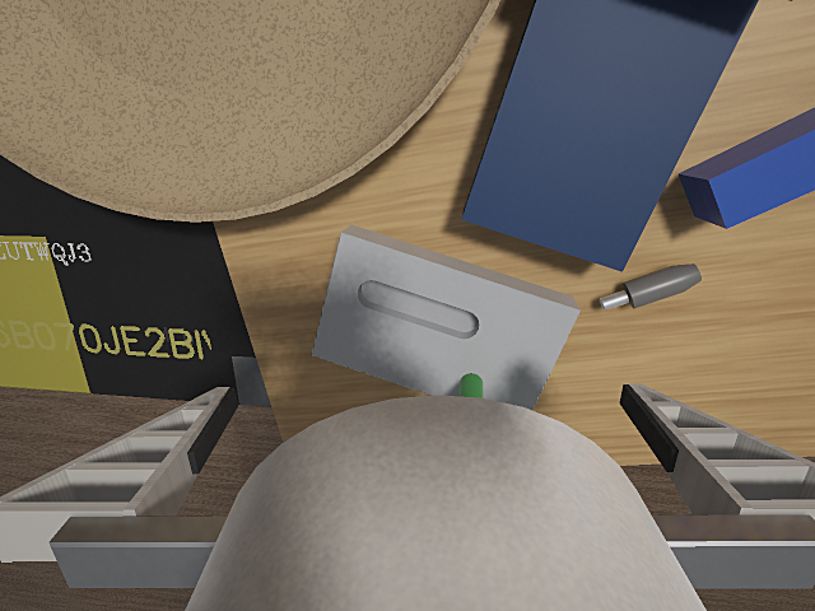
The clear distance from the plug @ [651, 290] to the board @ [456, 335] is 9 millimeters.
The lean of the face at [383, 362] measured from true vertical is 90°.
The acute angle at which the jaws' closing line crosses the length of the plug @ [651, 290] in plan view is 23°.
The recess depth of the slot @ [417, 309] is 7 millimeters.
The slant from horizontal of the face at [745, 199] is 0°.
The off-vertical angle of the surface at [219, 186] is 52°.
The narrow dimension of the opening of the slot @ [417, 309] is 12 millimeters.
